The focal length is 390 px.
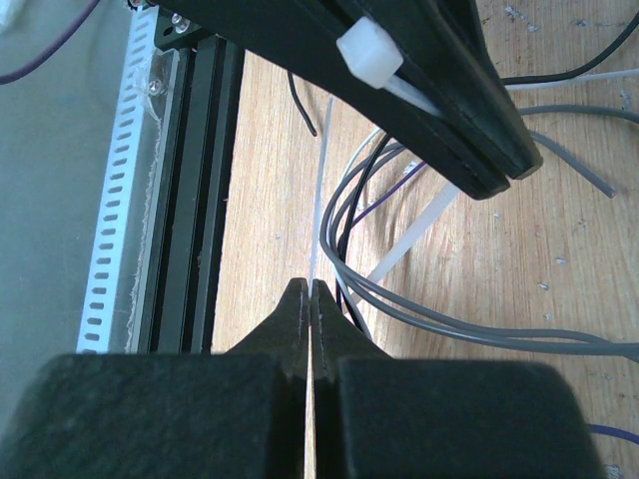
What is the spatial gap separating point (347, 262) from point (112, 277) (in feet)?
0.610

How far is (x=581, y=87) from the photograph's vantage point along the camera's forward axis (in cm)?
15.4

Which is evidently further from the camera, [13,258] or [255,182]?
[13,258]

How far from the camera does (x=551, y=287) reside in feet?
0.477

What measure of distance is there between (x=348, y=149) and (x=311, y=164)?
2.3 centimetres

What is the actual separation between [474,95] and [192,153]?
0.226 meters

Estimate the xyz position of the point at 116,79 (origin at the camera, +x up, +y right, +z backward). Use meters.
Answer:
(0.141, -0.178, -0.336)

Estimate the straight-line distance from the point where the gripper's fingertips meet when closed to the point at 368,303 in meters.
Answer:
0.043

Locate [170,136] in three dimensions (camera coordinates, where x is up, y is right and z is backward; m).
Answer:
(0.076, -0.109, -0.279)

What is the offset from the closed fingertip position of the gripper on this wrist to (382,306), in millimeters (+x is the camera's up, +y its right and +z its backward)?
(-9, 31, -15)

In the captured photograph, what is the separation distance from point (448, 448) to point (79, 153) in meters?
0.399

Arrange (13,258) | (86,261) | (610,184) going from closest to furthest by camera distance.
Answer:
1. (610,184)
2. (86,261)
3. (13,258)

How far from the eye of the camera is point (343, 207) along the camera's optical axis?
0.191 meters

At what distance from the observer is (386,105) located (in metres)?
0.078

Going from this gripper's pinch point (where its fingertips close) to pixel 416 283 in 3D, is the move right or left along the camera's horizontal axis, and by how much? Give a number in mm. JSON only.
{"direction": "right", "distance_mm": 47}

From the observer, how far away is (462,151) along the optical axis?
8.4cm

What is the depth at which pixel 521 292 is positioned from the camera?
0.150m

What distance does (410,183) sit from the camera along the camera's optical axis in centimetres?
18.3

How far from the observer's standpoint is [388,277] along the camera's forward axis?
0.179 m

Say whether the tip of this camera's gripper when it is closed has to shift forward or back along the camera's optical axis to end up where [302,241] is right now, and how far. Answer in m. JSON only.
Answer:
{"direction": "forward", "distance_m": 0.059}

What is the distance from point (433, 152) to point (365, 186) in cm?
10.9

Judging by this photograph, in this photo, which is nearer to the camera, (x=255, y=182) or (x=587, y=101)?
(x=587, y=101)

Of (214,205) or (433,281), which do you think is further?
(214,205)

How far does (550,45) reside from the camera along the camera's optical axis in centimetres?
16.3

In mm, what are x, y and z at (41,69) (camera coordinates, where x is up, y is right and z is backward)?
(189, -307, -424)

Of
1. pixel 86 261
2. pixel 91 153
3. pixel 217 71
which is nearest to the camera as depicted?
pixel 217 71

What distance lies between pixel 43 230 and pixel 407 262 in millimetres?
341
